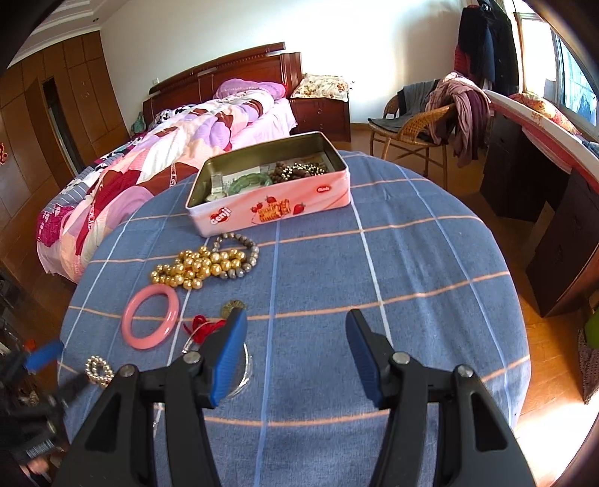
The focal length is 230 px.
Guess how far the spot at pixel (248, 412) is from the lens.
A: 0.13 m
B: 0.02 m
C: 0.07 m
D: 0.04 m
A

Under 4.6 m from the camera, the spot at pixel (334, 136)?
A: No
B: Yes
B

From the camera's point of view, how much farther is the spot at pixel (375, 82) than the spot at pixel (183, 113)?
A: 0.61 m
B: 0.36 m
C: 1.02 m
B

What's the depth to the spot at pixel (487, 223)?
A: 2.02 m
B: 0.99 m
B

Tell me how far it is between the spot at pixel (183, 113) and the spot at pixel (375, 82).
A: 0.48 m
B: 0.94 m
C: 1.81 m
C

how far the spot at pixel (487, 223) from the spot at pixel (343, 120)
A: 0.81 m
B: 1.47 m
B

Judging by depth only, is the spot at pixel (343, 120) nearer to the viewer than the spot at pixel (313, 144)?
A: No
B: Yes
A

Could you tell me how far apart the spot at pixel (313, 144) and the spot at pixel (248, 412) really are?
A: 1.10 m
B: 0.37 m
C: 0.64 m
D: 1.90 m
B

